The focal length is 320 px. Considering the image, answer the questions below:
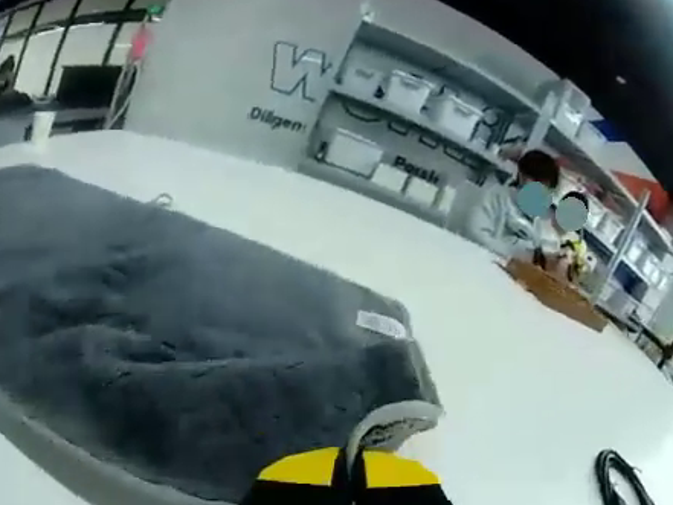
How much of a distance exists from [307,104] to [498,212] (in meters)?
1.876

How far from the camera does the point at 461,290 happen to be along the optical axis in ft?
1.976

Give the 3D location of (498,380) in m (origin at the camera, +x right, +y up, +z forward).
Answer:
(0.190, -0.143, 0.320)

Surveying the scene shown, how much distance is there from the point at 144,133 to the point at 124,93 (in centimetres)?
44.3

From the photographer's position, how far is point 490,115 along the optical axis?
93.28 inches

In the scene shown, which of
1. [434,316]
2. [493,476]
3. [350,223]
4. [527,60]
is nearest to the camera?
[493,476]

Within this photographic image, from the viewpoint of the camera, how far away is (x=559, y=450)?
8.86 inches

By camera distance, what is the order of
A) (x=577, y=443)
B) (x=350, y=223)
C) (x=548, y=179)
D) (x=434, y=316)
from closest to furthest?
1. (x=577, y=443)
2. (x=434, y=316)
3. (x=350, y=223)
4. (x=548, y=179)

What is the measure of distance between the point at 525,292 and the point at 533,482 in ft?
2.833

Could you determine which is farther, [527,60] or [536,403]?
[527,60]

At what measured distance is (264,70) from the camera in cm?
239.1

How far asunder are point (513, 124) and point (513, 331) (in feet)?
8.505

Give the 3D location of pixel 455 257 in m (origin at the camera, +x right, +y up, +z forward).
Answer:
(0.346, -0.007, 0.901)

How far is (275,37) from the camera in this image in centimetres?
228.7

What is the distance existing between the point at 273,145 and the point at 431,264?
7.444 ft

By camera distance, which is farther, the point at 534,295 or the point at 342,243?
the point at 534,295

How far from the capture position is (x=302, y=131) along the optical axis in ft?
8.525

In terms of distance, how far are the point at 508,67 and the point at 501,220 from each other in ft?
6.896

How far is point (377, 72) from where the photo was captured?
2277 mm

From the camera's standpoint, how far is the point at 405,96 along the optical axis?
197.5 cm

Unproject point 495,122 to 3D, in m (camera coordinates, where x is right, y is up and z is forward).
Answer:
(1.337, 1.164, 2.388)

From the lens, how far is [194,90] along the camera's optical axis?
235.0 cm
